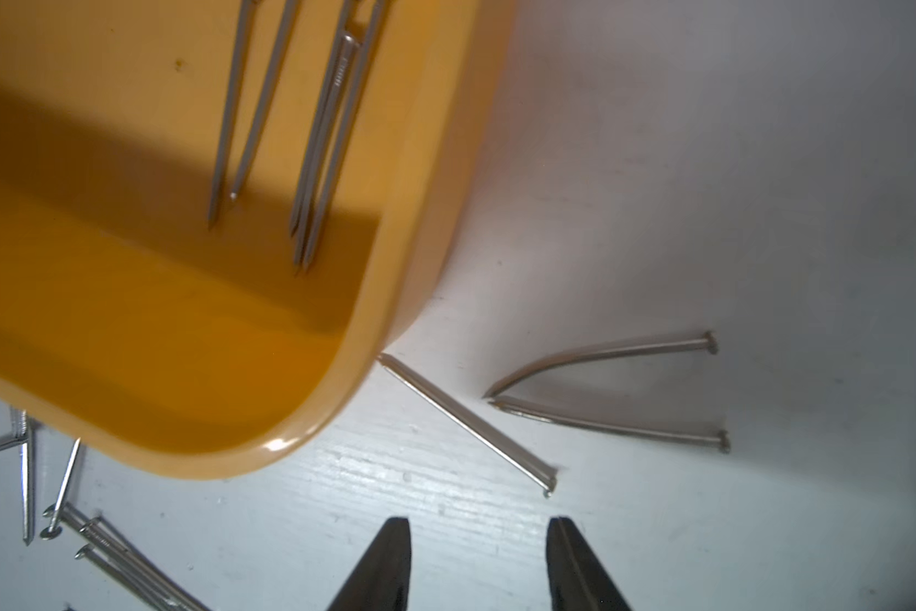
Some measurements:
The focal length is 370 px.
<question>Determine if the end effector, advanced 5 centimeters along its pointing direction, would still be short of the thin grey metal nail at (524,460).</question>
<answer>Nope.</answer>
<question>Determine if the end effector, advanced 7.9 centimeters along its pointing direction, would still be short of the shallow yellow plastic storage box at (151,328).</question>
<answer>Nope.</answer>
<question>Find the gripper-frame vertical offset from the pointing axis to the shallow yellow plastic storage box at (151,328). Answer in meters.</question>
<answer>0.038 meters up.</answer>
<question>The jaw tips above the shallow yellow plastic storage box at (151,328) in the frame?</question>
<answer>Nope.</answer>
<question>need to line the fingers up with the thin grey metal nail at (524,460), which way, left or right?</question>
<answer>Right.</answer>
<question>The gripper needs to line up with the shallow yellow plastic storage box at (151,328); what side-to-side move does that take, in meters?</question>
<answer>0.098 meters to the left.</answer>
